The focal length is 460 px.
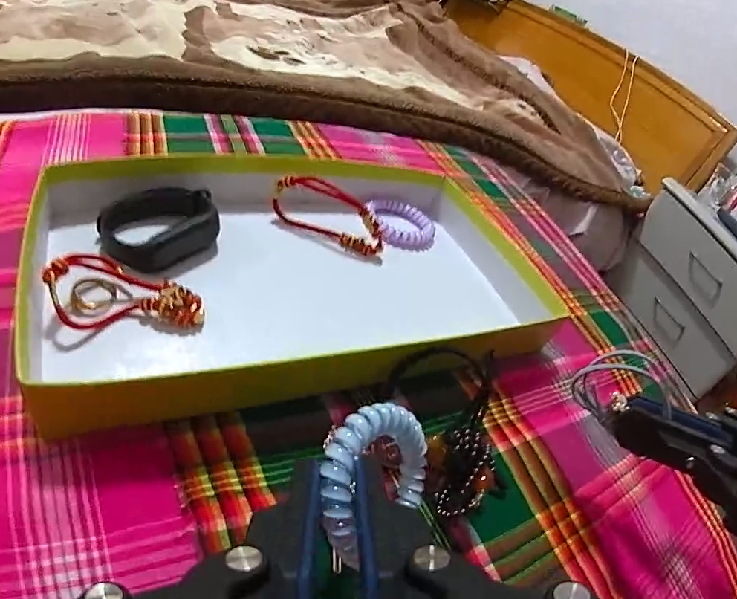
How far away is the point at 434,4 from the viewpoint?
5.310 ft

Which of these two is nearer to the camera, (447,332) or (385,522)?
(385,522)

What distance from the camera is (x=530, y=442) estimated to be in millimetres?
219

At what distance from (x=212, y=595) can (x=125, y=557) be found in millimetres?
80

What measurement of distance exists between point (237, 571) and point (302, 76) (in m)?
0.762

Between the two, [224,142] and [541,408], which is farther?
[224,142]

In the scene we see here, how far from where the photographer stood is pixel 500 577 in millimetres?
157

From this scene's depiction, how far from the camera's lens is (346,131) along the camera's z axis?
42.3cm

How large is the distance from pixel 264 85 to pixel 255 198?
0.304 meters

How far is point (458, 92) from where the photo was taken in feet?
3.669

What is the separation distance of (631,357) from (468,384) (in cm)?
18.8

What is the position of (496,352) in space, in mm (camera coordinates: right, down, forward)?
(70, 28, 241)

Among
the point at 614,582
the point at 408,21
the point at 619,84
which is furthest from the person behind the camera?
the point at 408,21

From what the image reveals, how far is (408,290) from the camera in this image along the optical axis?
10.60 inches

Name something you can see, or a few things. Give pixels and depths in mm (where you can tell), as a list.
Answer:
- purple coil tie (405, 223)
- brown blanket (192, 40)
- black band (160, 227)
- light blue coil tie (377, 428)
- yellow-rimmed box (266, 378): 161 mm

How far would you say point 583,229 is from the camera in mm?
817

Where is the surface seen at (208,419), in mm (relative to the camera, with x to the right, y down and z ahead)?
(-62, 46, 164)

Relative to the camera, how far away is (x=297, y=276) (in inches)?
9.51
